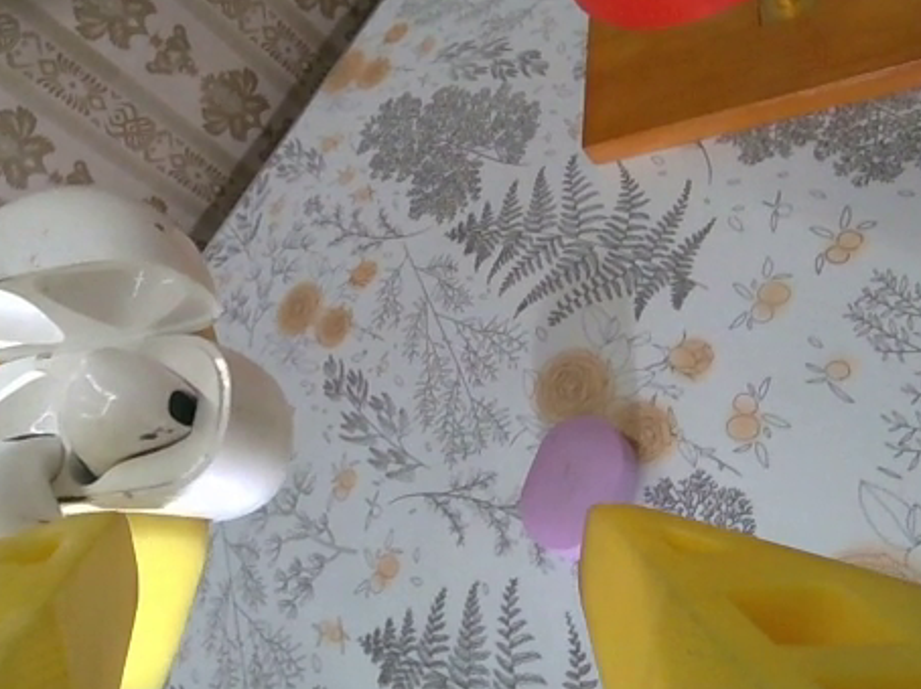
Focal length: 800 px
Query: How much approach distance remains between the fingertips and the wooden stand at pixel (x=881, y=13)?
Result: The axial distance from the jaws to the wooden stand at pixel (x=881, y=13) is 296mm.
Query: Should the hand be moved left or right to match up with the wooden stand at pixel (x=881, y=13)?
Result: The side of the gripper that the wooden stand at pixel (x=881, y=13) is on is the right.
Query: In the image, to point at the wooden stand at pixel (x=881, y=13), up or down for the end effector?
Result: Pointing the TCP at the wooden stand at pixel (x=881, y=13) means moving it in the image up.
